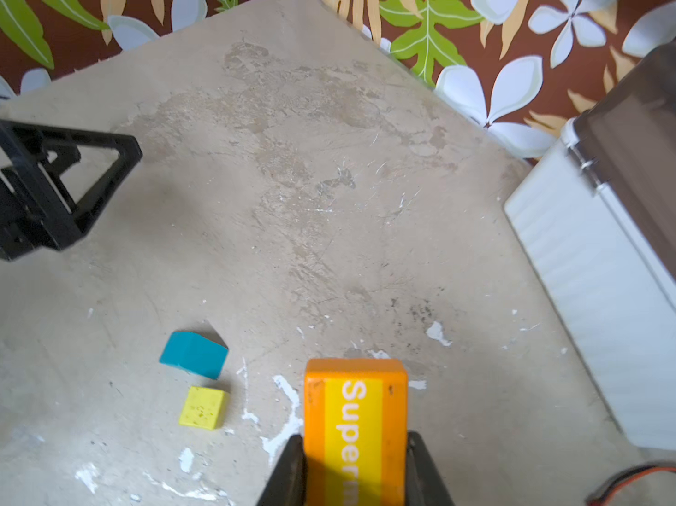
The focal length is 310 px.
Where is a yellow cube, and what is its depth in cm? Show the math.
Location: (203, 407)
Endpoints: (184, 403), (222, 414)
Apparent size = √((222 - 184)² + (414 - 403)²) = 40 px
Physical size ≈ 3.3 cm
Depth = focal length × physical size / apparent size = 310 × 3.3 / 40 = 25.6 cm
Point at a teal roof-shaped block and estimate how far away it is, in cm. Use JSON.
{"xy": [193, 354], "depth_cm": 28.5}
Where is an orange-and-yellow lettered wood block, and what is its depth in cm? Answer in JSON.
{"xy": [355, 406], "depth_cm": 8.2}
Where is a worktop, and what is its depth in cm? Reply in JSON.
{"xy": [290, 190], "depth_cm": 40.1}
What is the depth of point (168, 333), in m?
0.310
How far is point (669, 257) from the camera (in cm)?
27.2
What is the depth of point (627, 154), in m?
0.295
